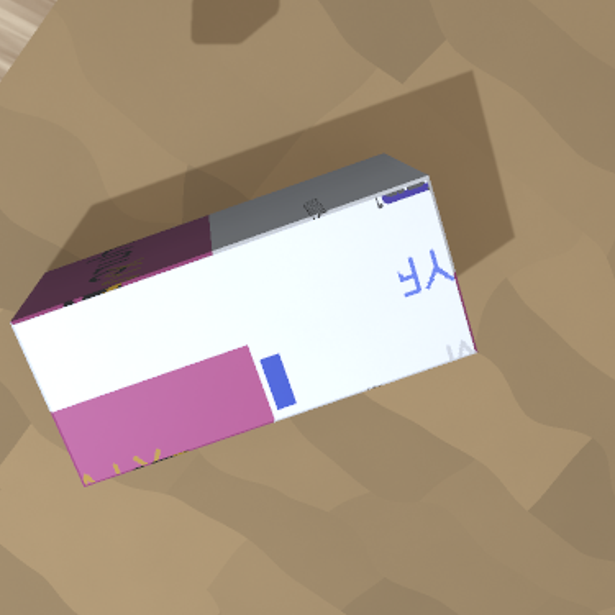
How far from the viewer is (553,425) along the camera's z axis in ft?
0.957

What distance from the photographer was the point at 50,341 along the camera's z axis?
0.687 ft

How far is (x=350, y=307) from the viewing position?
0.216 metres

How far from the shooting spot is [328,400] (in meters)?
0.222

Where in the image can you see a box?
[245,317]

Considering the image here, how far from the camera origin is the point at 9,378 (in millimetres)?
265

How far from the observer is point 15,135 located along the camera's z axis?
247 millimetres

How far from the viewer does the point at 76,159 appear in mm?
251

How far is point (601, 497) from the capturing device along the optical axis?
0.301m

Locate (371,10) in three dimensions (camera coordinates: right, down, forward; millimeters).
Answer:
(18, -82, 250)
